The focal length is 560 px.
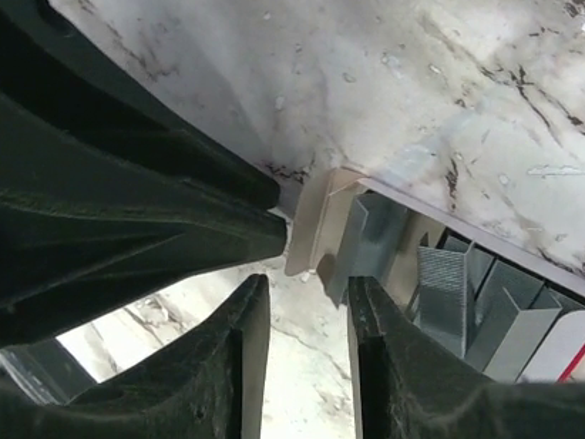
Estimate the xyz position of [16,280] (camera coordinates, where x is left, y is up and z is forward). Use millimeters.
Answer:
(62, -14, 131)

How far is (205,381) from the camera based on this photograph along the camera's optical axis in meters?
0.081

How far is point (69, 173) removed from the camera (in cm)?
10.8

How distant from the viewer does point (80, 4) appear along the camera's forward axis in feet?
0.598

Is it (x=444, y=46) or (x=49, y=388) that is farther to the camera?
(x=49, y=388)

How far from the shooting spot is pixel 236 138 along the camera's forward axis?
173 millimetres

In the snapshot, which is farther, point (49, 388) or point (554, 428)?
point (49, 388)

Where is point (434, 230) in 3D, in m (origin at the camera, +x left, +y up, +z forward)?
(-0.037, -0.003, 0.144)

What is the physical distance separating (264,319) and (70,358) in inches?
8.71

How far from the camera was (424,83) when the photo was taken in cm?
13.2

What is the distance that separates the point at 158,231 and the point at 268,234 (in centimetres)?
2.9

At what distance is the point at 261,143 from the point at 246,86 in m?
0.017

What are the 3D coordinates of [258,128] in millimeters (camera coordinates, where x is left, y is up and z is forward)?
(10, 27, 167)

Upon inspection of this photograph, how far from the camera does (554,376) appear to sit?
0.455 feet

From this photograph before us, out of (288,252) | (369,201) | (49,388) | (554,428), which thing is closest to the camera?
(554,428)

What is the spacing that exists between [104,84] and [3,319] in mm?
65

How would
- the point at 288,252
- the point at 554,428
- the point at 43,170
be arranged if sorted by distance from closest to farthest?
the point at 554,428
the point at 43,170
the point at 288,252

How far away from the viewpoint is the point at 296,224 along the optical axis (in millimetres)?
168

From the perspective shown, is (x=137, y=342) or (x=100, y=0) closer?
(x=100, y=0)

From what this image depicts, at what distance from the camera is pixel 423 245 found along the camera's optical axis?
144 millimetres

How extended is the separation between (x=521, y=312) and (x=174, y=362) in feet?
0.262

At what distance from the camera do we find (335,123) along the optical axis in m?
0.151

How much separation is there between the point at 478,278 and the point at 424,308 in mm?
17
